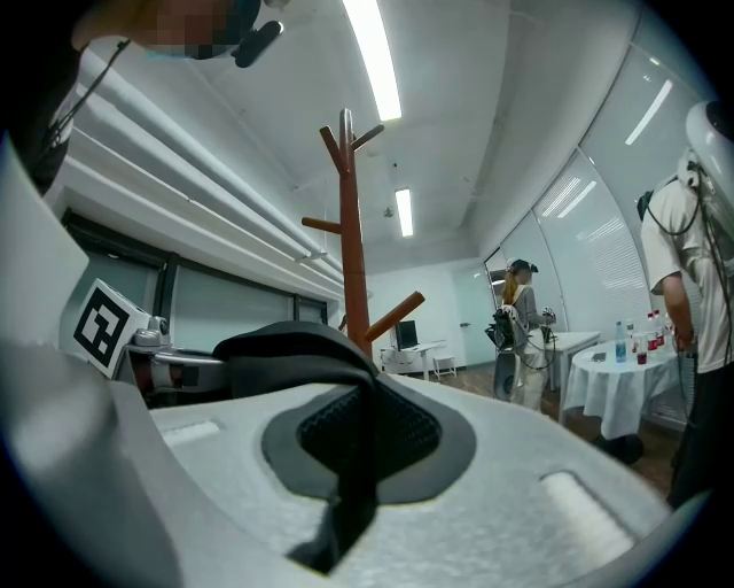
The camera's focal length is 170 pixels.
> What's the as-the-crow-flies distance from the coat rack at [353, 231] to pixel [463, 247]?
(A) 15.0 ft
(B) 32.5 ft
A
> closer to camera: pixel [389, 342] or the coat rack at [353, 231]?
(A) the coat rack at [353, 231]
(B) pixel [389, 342]
A
> Of pixel [443, 173] and pixel [223, 312], which has the smaller depth?
(A) pixel [223, 312]
(B) pixel [443, 173]
A
> distance from camera to pixel [457, 294]?
(A) 12.5 ft
(B) 19.9 ft
A
> what is distance between pixel [389, 342] and pixel [223, 312]
(A) 40.0 ft
(B) 20.9 ft
(C) 10.9 ft
C
> Check the photo: how much farther is pixel [463, 247] than pixel [434, 188]?
(A) 2.5 ft
(B) 8.8 ft
(C) 5.8 ft
(D) 3.8 ft
D
> More than 4 ft between the camera and pixel [396, 173]?
(A) No
(B) Yes
B
> I'm wondering how far pixel [443, 173] is from pixel [434, 188].
(A) 1.2 ft
(B) 4.8 ft
(C) 2.4 ft
(D) 9.7 ft
A
